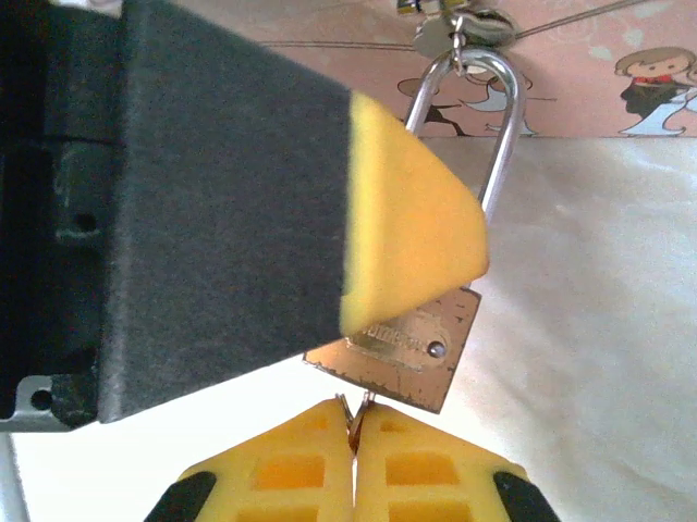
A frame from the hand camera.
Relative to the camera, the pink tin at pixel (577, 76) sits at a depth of 10.2 centimetres.
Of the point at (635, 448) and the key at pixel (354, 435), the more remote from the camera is the point at (635, 448).
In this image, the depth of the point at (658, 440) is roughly 10.5 centimetres.
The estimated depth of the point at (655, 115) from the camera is 11.1 centimetres.
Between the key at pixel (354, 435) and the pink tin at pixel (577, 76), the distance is 9.7 centimetres.
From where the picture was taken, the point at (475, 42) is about 9.9 centimetres away.
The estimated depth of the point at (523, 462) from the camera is 11.9 centimetres.
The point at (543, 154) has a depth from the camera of 13.6 centimetres.
